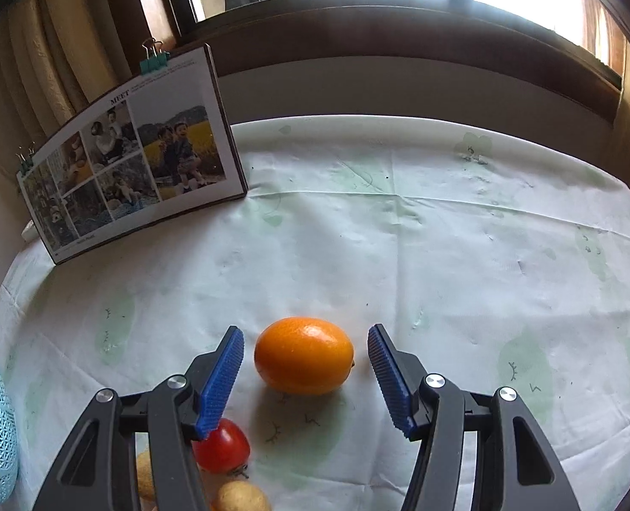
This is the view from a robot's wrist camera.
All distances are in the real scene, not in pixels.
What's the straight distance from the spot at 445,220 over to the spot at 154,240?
243mm.
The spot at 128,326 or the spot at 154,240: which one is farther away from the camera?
The spot at 154,240.
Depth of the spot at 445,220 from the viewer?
171mm.
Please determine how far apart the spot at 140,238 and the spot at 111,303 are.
73mm.
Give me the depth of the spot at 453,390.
67mm.
